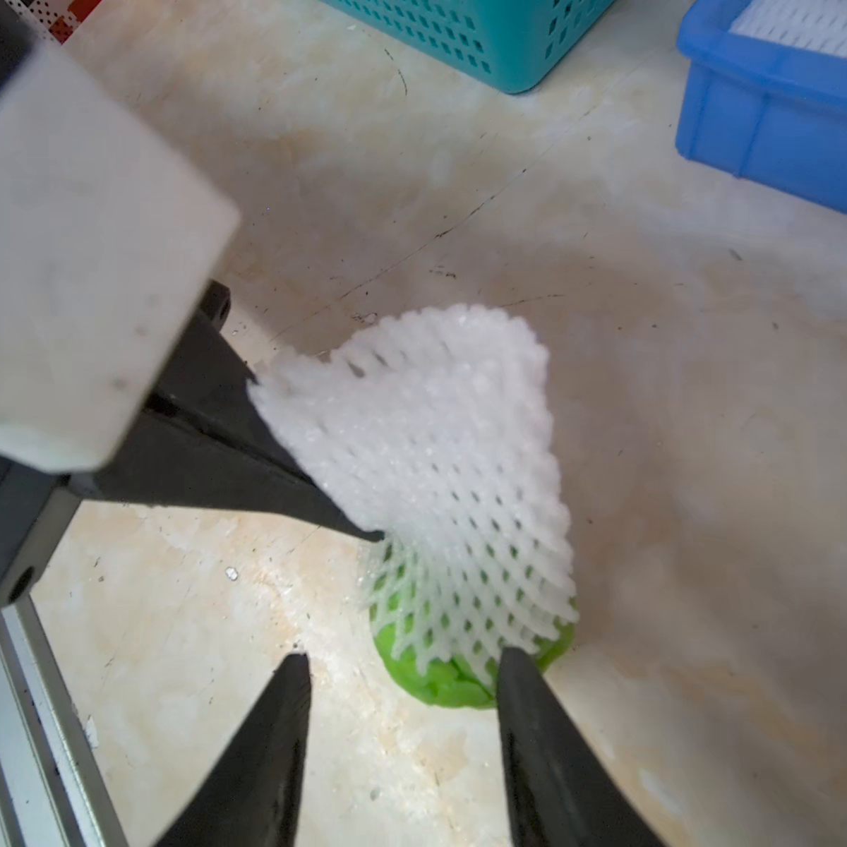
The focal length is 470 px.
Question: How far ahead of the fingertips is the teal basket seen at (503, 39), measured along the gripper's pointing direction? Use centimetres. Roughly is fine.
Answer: 22 cm in the pointing direction.

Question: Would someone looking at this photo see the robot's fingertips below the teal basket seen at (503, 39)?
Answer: Yes.

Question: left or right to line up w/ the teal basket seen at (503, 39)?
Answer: Right, no doubt.

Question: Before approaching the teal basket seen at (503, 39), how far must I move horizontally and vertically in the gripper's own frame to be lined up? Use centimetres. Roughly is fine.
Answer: Shift 5 cm right and 14 cm up.

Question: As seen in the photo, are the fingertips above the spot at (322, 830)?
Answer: Yes.

